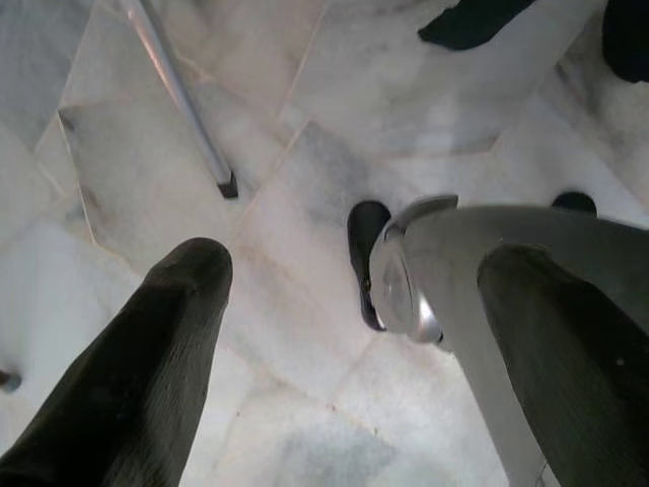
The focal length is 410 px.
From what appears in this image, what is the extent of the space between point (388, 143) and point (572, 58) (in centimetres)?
28.7

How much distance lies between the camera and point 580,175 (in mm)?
593

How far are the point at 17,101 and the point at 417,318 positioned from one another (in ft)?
2.209

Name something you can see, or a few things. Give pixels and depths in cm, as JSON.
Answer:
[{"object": "marble floor", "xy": [305, 101], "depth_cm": 59.6}, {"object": "rack", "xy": [184, 101], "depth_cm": 46.9}]

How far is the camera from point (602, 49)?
1.915 ft

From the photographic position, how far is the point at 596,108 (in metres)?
0.584

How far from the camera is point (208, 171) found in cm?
60.9

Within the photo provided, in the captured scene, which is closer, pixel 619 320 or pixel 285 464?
pixel 619 320

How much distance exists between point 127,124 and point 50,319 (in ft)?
1.071

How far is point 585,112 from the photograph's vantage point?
23.04 inches

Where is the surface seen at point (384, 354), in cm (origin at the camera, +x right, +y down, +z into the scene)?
(9.4, 17.0, 63.0)

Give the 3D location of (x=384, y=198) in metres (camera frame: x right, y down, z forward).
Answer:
(0.090, -0.067, 0.605)

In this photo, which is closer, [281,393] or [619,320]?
[619,320]

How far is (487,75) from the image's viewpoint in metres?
0.586

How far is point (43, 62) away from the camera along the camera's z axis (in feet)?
1.971

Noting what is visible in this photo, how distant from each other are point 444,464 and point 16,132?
0.834m

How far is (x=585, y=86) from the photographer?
1.910ft
